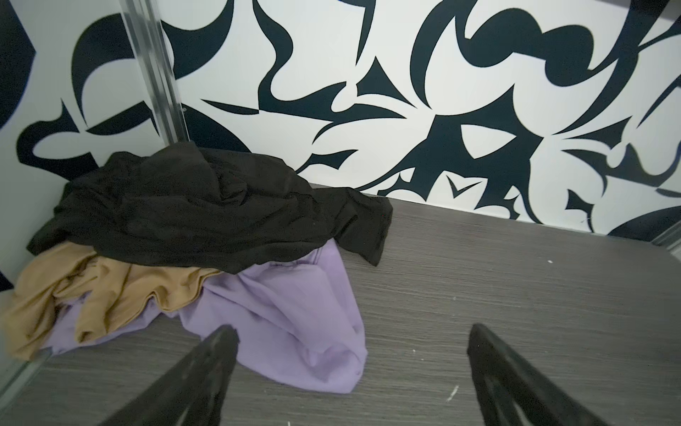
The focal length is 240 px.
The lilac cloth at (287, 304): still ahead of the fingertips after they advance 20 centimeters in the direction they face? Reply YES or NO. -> NO.
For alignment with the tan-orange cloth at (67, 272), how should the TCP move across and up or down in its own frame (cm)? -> left: 29.9 / down: 8.8
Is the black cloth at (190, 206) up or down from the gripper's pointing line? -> down
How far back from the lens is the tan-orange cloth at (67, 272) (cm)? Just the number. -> 25.4
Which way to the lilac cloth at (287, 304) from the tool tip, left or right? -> left
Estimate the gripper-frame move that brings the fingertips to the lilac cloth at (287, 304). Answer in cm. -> left: 6.7 / down: 12.7 / forward: 13.2
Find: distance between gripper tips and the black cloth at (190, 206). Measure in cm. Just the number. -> 27.0
